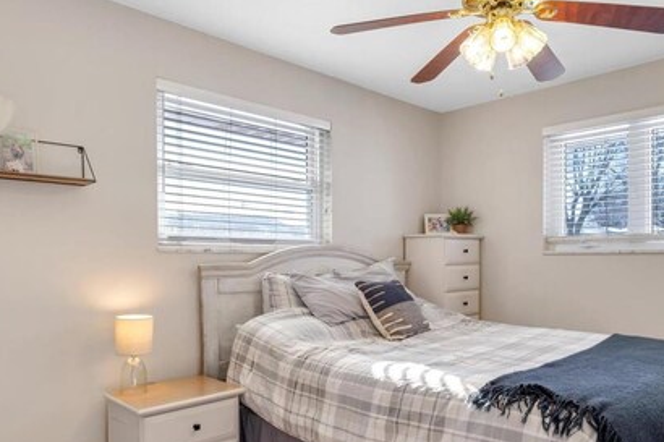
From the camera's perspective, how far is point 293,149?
11.9 ft

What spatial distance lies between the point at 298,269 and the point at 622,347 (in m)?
1.95

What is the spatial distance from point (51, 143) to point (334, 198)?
71.1 inches

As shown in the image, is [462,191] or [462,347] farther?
[462,191]

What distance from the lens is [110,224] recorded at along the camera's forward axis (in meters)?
2.72

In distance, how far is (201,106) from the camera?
126 inches

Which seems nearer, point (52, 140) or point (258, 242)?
point (52, 140)

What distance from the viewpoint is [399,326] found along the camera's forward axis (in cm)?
291

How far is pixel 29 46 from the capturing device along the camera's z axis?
2.56 m

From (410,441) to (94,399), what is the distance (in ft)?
5.47

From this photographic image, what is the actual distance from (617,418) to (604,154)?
2721mm

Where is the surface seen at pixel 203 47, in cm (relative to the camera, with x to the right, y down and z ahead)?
(-74, -100, 316)

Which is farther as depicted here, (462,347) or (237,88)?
(237,88)

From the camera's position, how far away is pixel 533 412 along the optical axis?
1537 mm

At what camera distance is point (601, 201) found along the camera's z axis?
11.9 ft

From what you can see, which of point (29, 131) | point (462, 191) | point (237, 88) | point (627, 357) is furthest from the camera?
point (462, 191)

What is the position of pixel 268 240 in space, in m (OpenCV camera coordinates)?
(-0.41, 0.14, 3.42)

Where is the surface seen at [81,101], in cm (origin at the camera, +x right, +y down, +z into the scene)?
(-122, -58, 269)

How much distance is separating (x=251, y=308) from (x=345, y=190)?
1.20 meters

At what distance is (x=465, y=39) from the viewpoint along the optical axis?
2.07 meters

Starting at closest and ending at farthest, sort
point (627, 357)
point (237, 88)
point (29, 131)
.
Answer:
1. point (627, 357)
2. point (29, 131)
3. point (237, 88)

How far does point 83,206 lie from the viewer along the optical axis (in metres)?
2.65

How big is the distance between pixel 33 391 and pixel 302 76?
8.02ft
